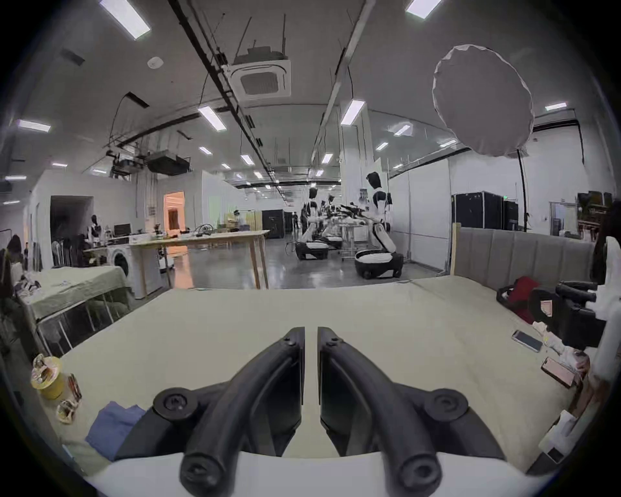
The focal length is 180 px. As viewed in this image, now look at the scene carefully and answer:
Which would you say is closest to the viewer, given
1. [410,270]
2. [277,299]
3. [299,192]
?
[277,299]

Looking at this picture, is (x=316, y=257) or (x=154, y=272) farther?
(x=316, y=257)

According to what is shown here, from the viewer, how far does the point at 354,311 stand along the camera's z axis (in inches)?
29.97

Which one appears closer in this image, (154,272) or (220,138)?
(154,272)

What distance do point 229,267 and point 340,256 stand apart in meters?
2.577

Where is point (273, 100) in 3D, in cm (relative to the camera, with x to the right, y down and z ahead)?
(-125.2, -502.3, 481.9)

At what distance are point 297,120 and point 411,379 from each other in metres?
7.988

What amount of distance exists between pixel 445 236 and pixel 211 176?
8.159 meters

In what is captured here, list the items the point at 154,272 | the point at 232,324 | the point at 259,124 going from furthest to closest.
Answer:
the point at 259,124
the point at 154,272
the point at 232,324

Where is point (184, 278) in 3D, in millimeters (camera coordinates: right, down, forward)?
(-2418, 553, 2959)

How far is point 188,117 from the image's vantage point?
321.0cm

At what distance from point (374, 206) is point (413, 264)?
5.006 ft

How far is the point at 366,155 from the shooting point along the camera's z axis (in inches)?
220.50

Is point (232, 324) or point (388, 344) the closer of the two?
point (388, 344)

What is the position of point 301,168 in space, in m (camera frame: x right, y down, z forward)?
(-0.488, -4.125, 8.790)

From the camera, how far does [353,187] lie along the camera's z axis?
5775 millimetres

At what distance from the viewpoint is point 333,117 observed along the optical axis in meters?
5.806

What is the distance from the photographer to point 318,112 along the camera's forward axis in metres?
5.606

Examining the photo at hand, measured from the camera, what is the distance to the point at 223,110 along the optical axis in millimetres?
3318

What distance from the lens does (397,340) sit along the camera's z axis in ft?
1.690

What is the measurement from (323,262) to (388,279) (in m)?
1.603

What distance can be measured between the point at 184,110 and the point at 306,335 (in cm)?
668.6

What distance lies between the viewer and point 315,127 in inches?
259.37
